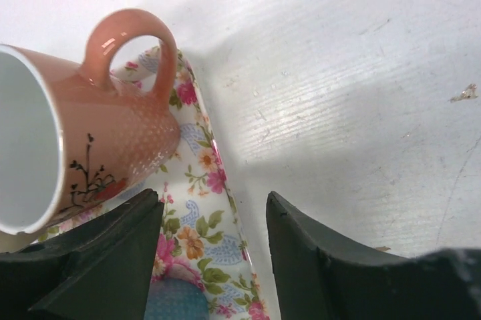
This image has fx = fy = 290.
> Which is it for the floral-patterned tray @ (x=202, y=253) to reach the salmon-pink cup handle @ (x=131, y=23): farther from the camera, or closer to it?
closer
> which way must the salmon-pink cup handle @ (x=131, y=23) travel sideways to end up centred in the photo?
right
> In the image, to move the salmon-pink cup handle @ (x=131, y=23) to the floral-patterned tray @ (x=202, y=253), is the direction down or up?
down
